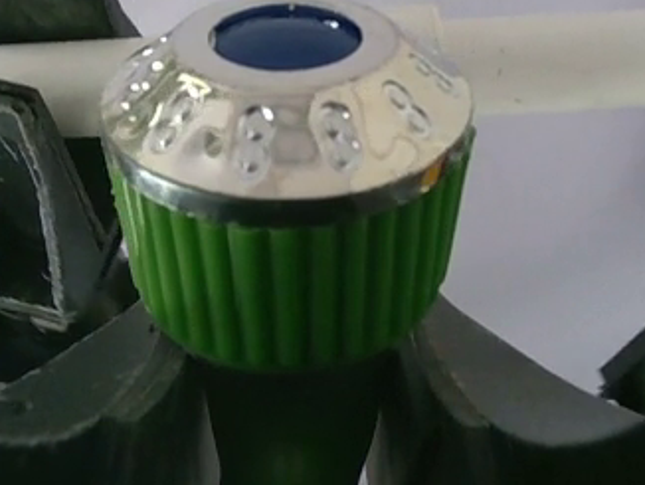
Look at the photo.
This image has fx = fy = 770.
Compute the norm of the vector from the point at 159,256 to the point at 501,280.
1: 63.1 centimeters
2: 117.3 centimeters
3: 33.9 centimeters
1: 63.1 centimeters

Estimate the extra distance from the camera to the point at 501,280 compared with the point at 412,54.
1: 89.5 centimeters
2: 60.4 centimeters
2: 60.4 centimeters

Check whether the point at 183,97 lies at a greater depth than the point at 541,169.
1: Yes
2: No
2: No

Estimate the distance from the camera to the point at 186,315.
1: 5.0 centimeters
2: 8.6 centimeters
2: 8.6 centimeters

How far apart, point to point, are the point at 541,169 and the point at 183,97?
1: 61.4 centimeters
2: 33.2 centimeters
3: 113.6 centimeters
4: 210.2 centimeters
1: 61.4 centimeters

